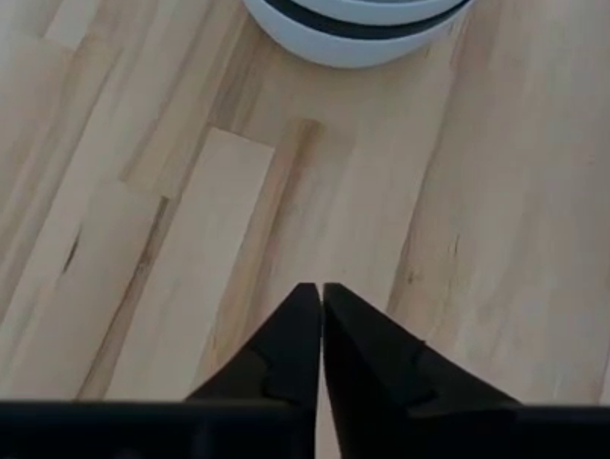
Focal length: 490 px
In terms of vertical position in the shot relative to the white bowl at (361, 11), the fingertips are further down.
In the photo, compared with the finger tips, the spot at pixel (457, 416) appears lower.
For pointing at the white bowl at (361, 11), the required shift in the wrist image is up.
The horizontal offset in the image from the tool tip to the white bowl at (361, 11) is 1.1in to the right.
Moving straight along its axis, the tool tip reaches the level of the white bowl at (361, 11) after 6.2in.
